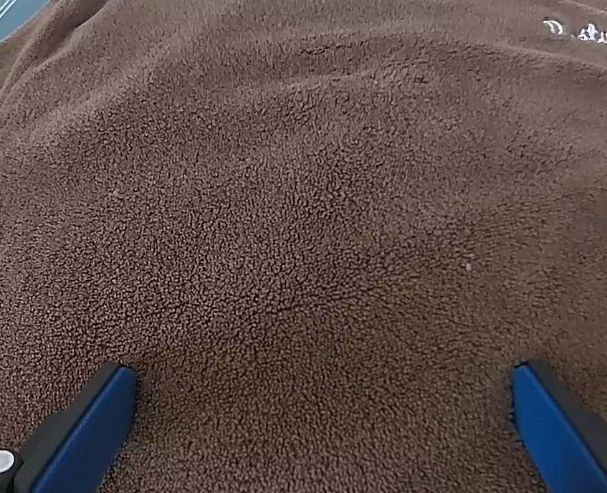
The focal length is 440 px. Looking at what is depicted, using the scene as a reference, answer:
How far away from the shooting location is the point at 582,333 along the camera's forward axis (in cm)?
10.2

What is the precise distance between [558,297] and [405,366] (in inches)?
1.93

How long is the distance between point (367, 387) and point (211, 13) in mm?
182

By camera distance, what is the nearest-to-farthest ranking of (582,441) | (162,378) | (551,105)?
(582,441), (162,378), (551,105)

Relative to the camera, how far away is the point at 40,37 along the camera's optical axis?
0.201m

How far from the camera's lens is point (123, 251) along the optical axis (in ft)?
0.418

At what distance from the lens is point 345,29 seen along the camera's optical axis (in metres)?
0.173

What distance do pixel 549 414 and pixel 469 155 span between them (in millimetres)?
85

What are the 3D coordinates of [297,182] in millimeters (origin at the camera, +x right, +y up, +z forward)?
(-2, 19, 131)

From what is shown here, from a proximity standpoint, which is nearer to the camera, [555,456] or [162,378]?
[555,456]

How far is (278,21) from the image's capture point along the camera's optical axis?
18.0 cm

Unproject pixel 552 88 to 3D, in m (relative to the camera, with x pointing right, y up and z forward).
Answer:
(0.099, 0.063, 0.147)

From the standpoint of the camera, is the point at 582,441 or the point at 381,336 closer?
the point at 582,441

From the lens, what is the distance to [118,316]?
0.381 feet

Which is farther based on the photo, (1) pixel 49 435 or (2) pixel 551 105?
(2) pixel 551 105

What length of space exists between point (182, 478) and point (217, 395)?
0.023 metres

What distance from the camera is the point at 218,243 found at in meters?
0.125

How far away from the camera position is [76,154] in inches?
5.81

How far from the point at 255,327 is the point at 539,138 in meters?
0.113

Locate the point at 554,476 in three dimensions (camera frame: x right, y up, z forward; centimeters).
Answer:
(5.1, -4.8, 7.1)

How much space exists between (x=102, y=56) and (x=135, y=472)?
0.180 meters

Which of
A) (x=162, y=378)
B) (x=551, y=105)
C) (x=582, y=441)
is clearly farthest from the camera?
(x=551, y=105)

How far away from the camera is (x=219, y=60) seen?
6.56 inches
